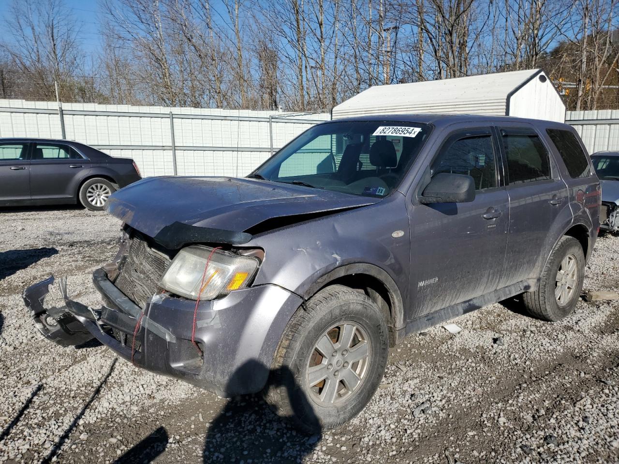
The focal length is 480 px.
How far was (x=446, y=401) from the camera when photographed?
320 centimetres

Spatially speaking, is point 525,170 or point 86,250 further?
point 86,250

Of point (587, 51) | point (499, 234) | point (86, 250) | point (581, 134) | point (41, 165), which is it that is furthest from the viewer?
point (587, 51)

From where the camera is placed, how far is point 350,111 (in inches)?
604

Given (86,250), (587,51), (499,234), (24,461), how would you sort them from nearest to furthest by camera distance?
(24,461), (499,234), (86,250), (587,51)

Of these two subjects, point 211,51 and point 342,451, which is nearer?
point 342,451

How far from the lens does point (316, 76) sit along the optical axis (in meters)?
26.3

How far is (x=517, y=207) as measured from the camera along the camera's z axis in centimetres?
383

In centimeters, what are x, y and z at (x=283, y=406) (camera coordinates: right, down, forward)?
(-14, 94, 258)

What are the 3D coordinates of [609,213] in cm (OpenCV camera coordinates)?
(510, -32, 813)

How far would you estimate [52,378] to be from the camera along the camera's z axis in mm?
3406

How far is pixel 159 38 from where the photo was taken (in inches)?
996

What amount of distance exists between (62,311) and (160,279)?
0.92 meters

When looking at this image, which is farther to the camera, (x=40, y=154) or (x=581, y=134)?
(x=581, y=134)

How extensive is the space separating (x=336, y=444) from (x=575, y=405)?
1655 millimetres

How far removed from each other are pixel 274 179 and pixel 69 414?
2.21m

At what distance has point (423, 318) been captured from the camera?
3361 millimetres

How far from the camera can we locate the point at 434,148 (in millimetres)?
3385

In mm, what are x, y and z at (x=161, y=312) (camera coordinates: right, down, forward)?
(-771, 423, 2492)

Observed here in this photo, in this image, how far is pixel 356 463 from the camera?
8.57 ft

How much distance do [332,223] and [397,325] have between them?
2.98 ft

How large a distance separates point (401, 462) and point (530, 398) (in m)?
1.19

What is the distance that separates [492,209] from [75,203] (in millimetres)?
9886
